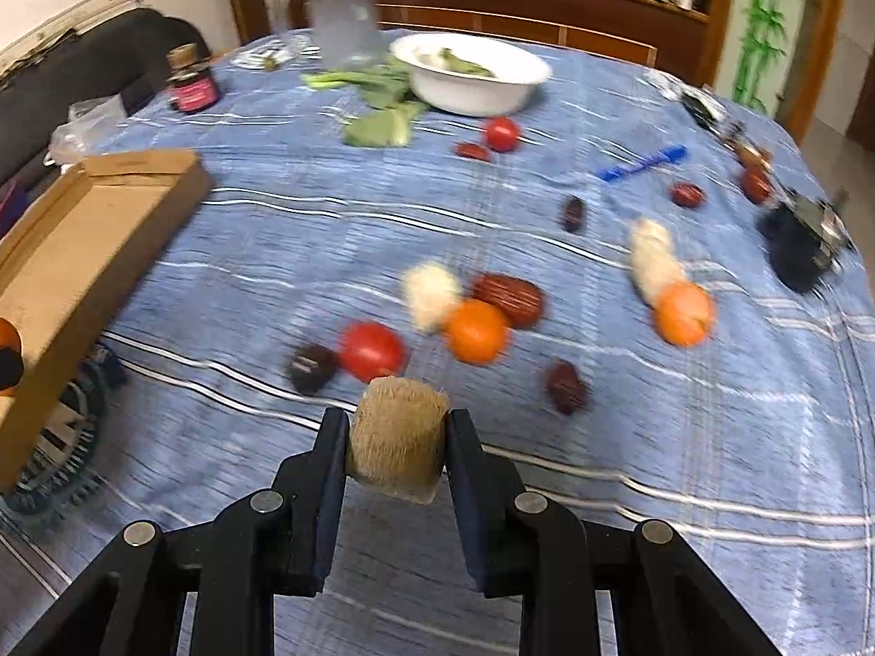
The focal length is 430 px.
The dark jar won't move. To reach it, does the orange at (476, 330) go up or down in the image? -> up
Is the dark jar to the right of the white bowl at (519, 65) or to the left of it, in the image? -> left
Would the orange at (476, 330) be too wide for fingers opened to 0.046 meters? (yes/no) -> no
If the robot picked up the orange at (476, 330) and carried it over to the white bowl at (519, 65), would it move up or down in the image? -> up
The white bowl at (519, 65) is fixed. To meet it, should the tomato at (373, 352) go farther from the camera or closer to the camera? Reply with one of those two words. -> farther
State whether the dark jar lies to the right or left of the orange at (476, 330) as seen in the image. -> left
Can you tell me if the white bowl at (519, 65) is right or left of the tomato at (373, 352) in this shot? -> right
